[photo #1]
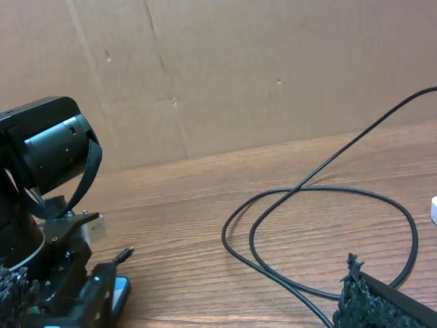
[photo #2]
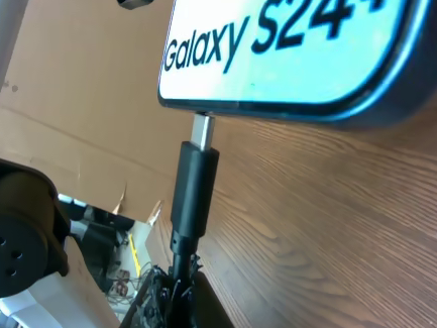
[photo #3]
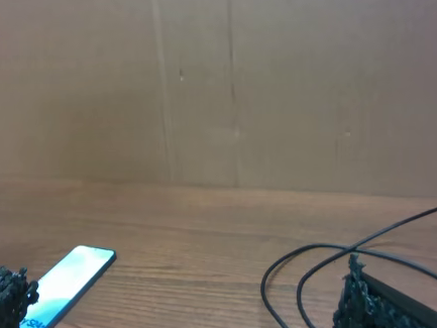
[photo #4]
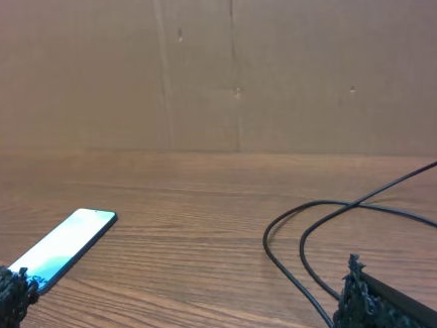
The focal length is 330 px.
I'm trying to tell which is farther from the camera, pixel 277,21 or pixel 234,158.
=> Pixel 234,158 is more distant.
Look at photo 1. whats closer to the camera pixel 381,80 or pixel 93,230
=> Should be pixel 93,230.
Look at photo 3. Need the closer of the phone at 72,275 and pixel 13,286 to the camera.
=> Pixel 13,286, it seems.
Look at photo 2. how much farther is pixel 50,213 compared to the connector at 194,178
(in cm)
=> Pixel 50,213 is 15.5 centimetres farther back.
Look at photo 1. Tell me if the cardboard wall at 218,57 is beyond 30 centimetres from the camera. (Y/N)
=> Y.
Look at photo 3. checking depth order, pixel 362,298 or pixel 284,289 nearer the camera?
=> Pixel 362,298.
